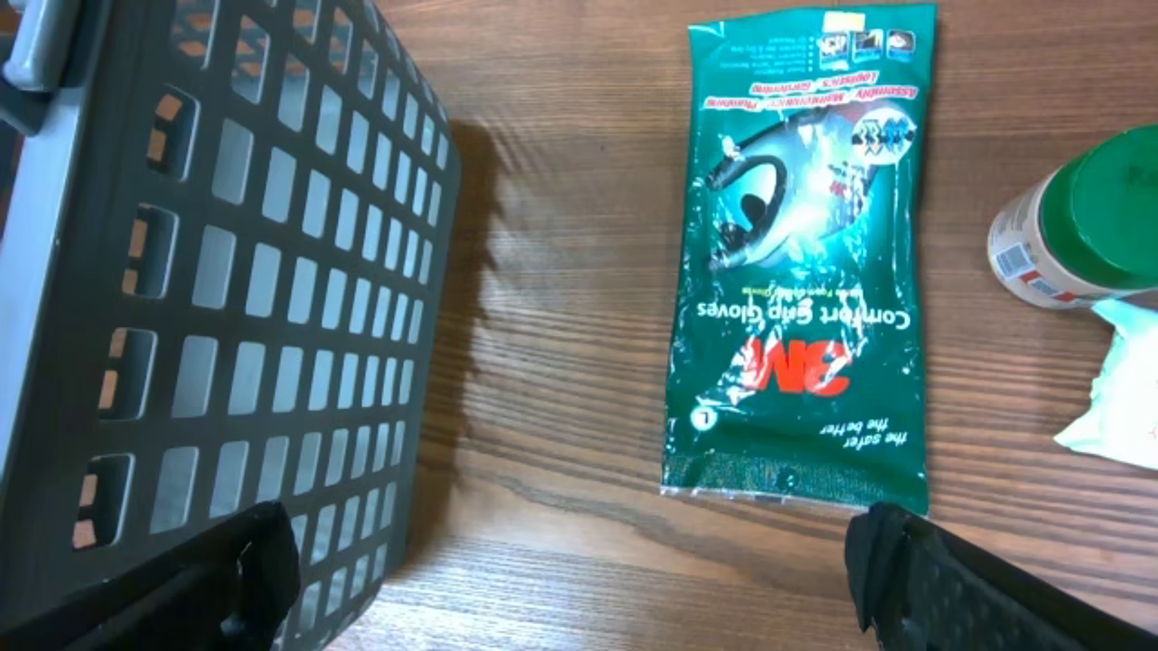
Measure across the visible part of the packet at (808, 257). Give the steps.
Real size: about 12.6 cm
Endpoints: (682, 255), (914, 259)
Size in pixels = sqrt((914 - 682)^2 + (259 - 255)^2) = 232 px
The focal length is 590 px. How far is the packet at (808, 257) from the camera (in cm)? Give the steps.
Depth = focal length * real size / size in pixels = 590 * 12.6 / 232 = 32.0 cm
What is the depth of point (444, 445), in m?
0.396
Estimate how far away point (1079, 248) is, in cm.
24.9
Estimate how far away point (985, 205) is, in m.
0.330
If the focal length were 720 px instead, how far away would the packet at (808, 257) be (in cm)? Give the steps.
Depth = focal length * real size / size in pixels = 720 * 12.6 / 232 = 39.1 cm
